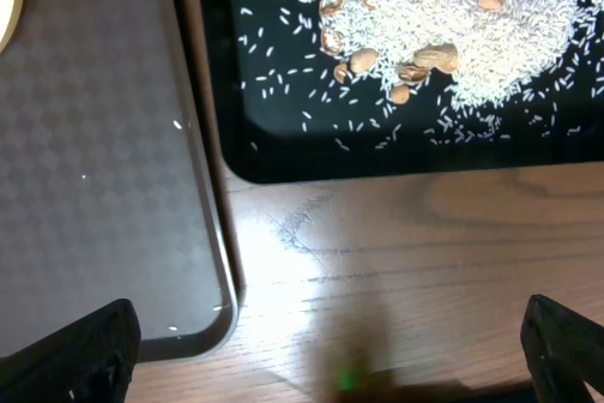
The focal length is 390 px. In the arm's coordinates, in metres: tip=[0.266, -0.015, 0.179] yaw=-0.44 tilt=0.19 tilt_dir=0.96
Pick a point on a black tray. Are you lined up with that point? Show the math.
Black tray: pixel (293, 155)
Where the gripper would land: (315, 185)
Offset right in the picture ≈ -0.015 m
Offset up in the picture ≈ 0.014 m
Picture right, in the arm's axes = (cos(yaw), sin(yaw)) = (cos(-0.44), sin(-0.44)) = (0.905, -0.426)
Picture up, in the arm's axes = (-sin(yaw), cos(yaw)) = (0.426, 0.905)
Move = offset right · picture right + offset up · picture up = -0.015 · (0.905, -0.426) + 0.014 · (0.426, 0.905) = (-0.008, 0.019) m
Goal = tip + move = (0.266, -0.015) + (-0.008, 0.019) = (0.258, 0.004) m
Distance to move = √((-0.008)² + 0.019²) = 0.021 m
Lined up (within 0.02 m)? 0.021 ≥ 0.02, so no
